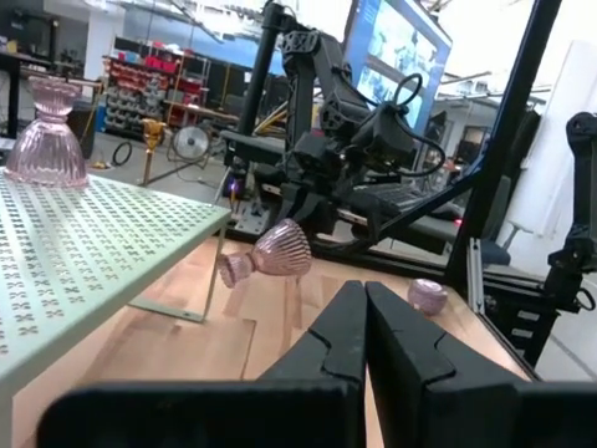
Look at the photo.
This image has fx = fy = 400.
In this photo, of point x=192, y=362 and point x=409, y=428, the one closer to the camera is point x=409, y=428.
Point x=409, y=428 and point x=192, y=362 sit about 29.0 cm from each other.
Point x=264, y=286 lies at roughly 45.3 cm from the camera.
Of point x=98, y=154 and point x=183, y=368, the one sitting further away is point x=98, y=154.
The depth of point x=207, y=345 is 34.8 cm.
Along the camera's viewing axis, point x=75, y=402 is 3.7 cm out.
